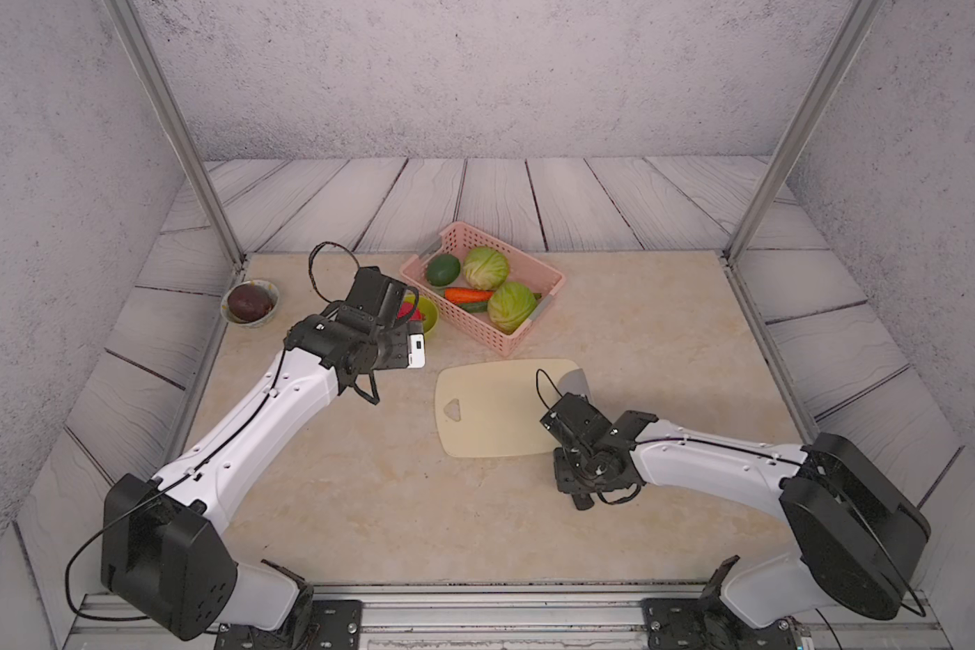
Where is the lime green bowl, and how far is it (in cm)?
(425, 306), 108.1 cm
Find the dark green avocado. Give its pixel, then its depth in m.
(442, 270), 1.145 m
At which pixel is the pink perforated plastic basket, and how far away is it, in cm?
(475, 330), 104.9 cm
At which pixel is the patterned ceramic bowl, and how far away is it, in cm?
(254, 302), 106.7 cm
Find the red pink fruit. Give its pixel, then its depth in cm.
(417, 315), 104.2 cm
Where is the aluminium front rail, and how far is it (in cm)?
(400, 627), 75.7 cm
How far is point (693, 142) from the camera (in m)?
1.053
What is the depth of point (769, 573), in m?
0.560
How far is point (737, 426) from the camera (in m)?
0.958
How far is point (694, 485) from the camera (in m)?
0.566
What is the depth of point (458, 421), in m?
0.959
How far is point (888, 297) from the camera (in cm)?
83.2
